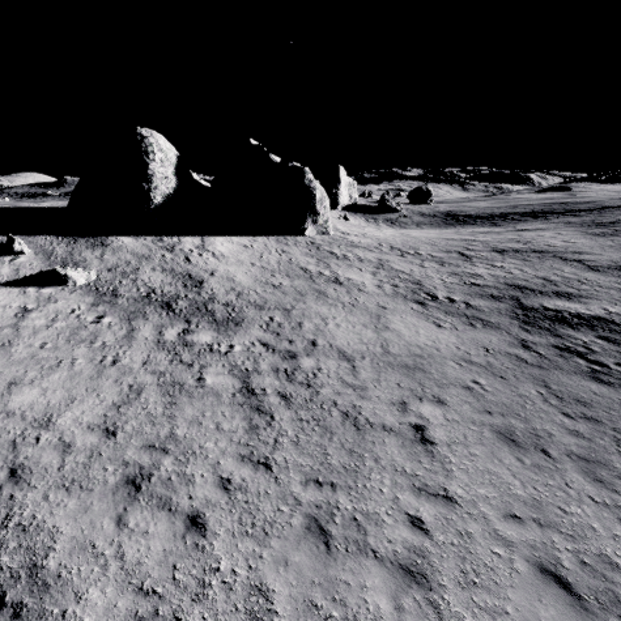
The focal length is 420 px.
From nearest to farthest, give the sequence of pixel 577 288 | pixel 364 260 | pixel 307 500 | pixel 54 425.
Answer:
pixel 307 500
pixel 54 425
pixel 577 288
pixel 364 260

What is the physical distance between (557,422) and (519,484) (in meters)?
3.25

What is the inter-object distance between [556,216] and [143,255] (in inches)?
2384

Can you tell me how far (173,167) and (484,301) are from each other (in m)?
23.1

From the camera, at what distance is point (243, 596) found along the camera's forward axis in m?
6.46

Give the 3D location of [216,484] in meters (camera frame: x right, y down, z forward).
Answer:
(-2.07, 3.83, 8.88)

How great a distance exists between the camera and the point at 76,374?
13.0 metres

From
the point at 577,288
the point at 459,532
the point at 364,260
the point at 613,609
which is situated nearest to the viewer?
the point at 613,609

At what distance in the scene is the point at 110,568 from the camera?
681cm

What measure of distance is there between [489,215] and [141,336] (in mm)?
70697

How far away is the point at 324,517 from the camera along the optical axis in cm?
810

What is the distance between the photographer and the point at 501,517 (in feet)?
26.8

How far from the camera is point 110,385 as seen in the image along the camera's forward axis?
41.4 ft

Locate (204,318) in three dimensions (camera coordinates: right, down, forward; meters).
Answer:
(-4.67, 0.41, 18.39)

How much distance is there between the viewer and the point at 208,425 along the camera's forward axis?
11.0 m

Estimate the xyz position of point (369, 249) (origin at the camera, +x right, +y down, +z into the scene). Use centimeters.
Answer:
(463, -473, 3368)

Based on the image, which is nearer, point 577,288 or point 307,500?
point 307,500

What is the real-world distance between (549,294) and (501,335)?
7369 mm

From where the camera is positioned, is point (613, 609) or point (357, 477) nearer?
point (613, 609)

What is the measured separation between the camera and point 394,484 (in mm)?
9041

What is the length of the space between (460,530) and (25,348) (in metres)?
14.5

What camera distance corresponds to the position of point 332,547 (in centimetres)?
742
